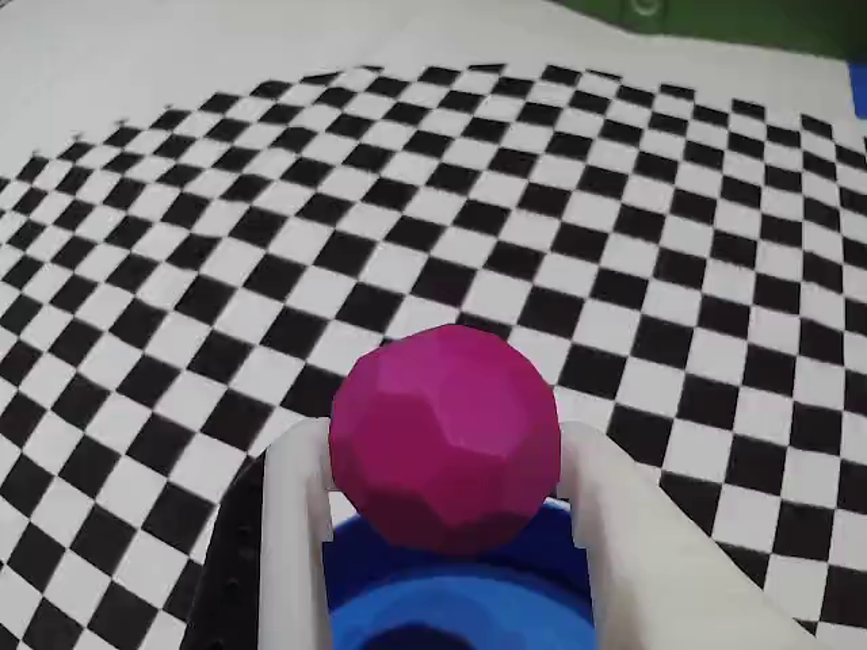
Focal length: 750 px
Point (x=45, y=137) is 0 inches above the table.
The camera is 8 inches above the table.
